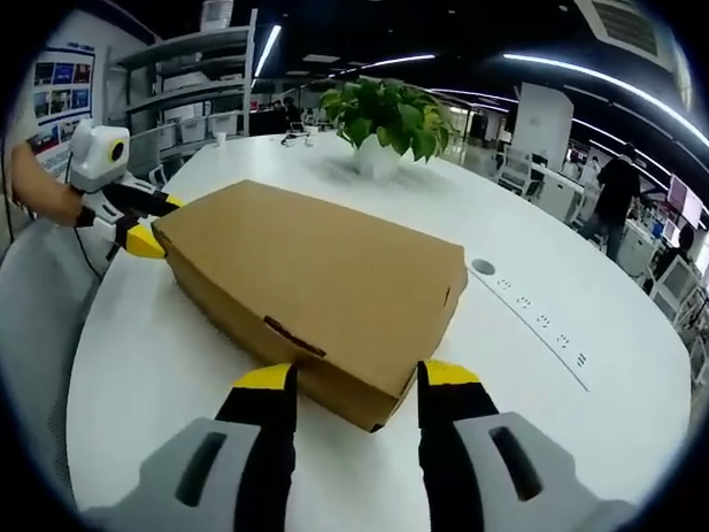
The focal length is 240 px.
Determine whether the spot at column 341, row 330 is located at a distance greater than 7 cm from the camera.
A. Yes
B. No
A. Yes
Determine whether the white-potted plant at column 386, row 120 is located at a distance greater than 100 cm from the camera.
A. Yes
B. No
B. No
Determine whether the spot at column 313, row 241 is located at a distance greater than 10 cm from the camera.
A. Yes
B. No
A. Yes
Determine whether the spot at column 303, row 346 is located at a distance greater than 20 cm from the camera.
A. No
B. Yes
A. No
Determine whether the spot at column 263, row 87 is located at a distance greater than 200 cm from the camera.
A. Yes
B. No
A. Yes
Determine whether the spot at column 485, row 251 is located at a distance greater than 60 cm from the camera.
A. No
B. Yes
A. No
